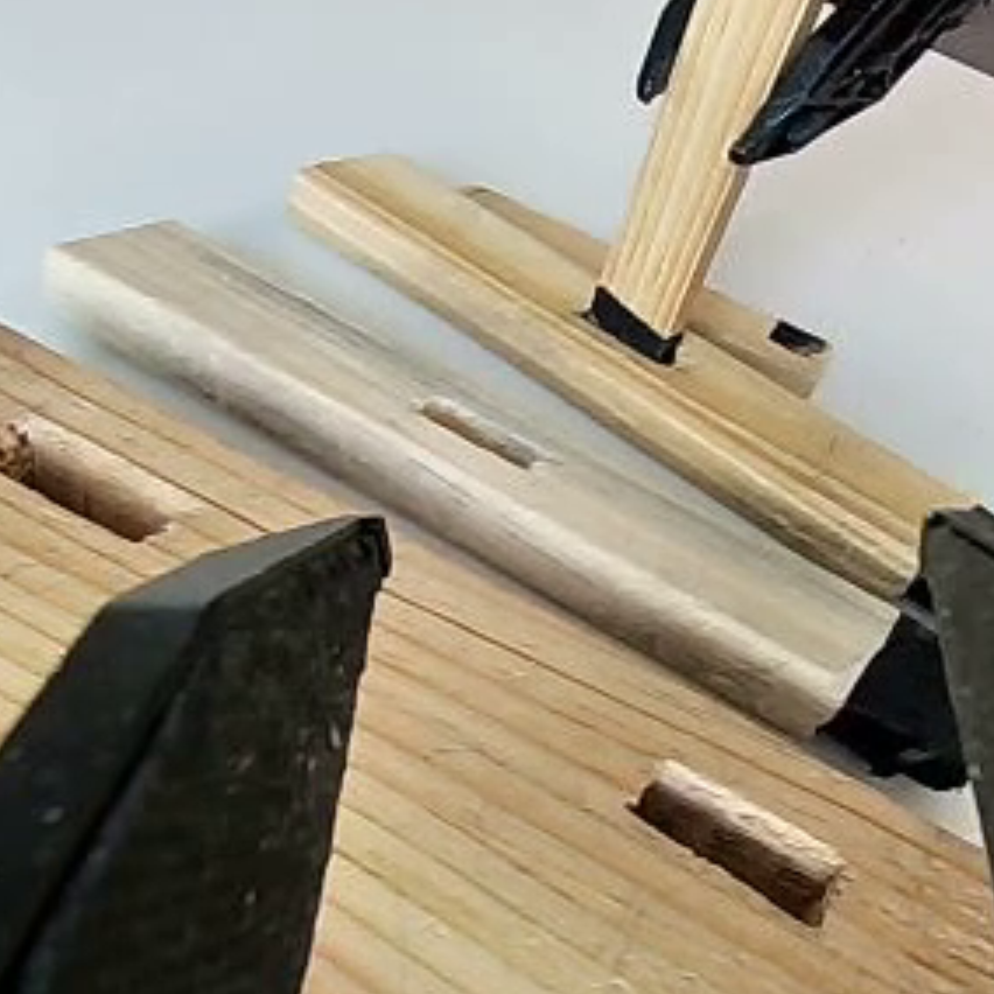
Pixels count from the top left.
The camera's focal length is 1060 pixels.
**Question:** Length of the wood strip at <712, 600> (m)? Just the number.
**Answer:** 0.202

